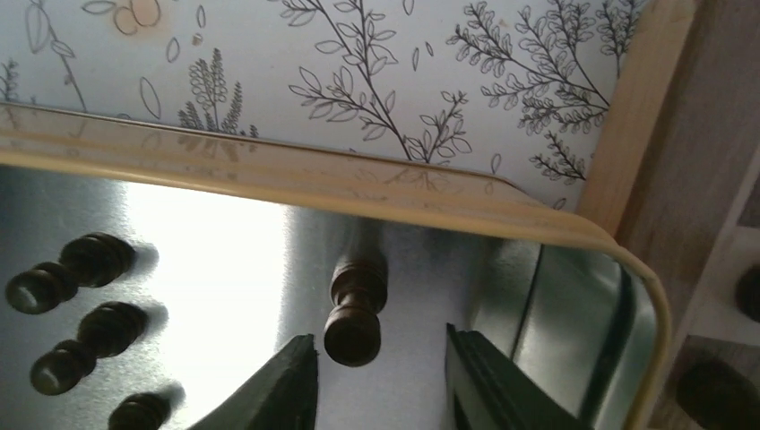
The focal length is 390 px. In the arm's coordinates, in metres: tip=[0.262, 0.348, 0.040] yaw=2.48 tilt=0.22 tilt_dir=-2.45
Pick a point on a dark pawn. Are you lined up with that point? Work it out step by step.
Dark pawn: at (112, 326)
Spot straight below the gripper: (386, 307)
Offset right in the picture ≈ -0.082 m
Offset up in the picture ≈ -0.002 m
Picture right, in the arm's axes = (cos(yaw), sin(yaw)) = (cos(2.48), sin(2.48)) = (-0.789, 0.614)
Picture up, in the arm's axes = (-sin(yaw), cos(yaw)) = (-0.614, -0.789)
Move = offset right × picture right + offset up × picture up = -0.082 × (-0.789, 0.614) + (-0.002) × (-0.614, -0.789) = (0.066, -0.049) m
Target = tip + move = (0.262, 0.348) + (0.066, -0.049) = (0.328, 0.299) m
Distance to move = √(0.066² + (-0.049)²) = 0.082 m
Lined up (within 0.02 m)? 0.082 ≥ 0.02, so no
